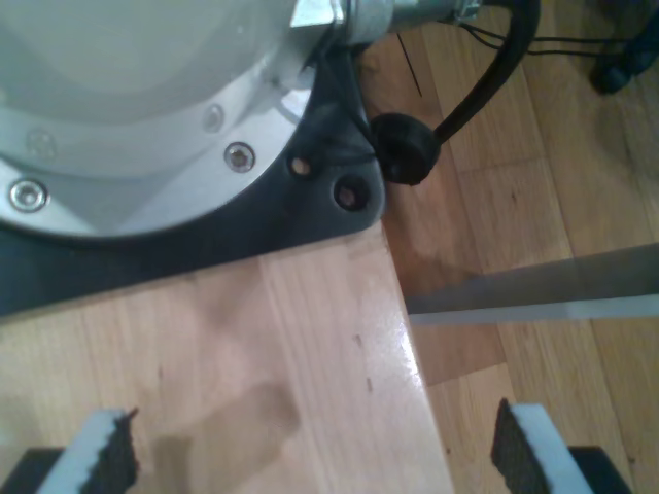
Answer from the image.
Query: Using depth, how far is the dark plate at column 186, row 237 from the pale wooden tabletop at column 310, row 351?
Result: 2.0 inches
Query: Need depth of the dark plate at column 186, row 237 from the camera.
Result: 6.5 inches
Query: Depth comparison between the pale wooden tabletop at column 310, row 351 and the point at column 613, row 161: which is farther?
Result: The point at column 613, row 161
